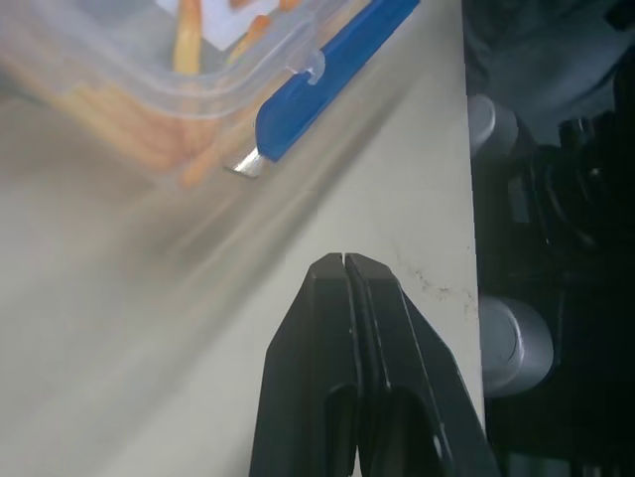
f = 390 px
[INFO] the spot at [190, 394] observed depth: 0.138m.
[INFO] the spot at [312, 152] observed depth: 0.188m.
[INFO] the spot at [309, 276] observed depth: 0.080m.
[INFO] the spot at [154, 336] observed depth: 0.142m.
